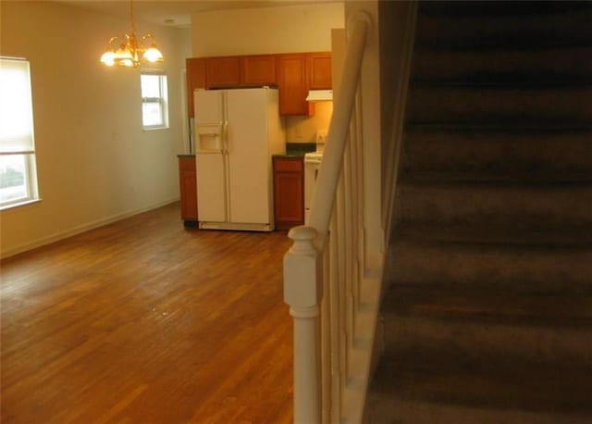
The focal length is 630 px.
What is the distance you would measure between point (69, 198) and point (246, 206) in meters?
2.07

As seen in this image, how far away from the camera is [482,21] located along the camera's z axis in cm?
339

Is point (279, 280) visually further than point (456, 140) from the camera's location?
Yes

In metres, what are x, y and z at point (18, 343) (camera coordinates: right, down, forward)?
(-1.72, 0.82, 3.95)

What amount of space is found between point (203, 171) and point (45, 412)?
178 inches

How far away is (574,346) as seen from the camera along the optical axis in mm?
2072

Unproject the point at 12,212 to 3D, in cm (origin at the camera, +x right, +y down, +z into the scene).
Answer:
(-288, 0, 644)

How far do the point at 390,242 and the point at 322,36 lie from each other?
5.43m

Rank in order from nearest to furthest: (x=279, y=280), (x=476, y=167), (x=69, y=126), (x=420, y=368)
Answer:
1. (x=420, y=368)
2. (x=476, y=167)
3. (x=279, y=280)
4. (x=69, y=126)

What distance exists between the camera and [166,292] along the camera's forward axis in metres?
5.01

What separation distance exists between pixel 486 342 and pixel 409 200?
2.21 ft

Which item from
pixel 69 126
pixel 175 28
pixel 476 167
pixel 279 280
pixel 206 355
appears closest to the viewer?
pixel 476 167

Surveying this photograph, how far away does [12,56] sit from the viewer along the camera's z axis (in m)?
6.39

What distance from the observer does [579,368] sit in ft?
6.82

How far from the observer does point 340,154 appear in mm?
1856

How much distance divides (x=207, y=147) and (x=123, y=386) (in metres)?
4.27

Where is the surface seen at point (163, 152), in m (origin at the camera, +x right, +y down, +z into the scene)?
(-1.96, -0.88, 9.35)

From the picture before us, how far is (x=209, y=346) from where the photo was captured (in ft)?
12.6

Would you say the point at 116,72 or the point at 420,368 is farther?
the point at 116,72

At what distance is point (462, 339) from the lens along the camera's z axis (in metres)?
2.15

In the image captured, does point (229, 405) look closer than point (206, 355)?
Yes

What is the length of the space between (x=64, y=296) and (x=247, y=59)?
12.4 feet

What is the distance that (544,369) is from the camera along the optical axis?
209 centimetres
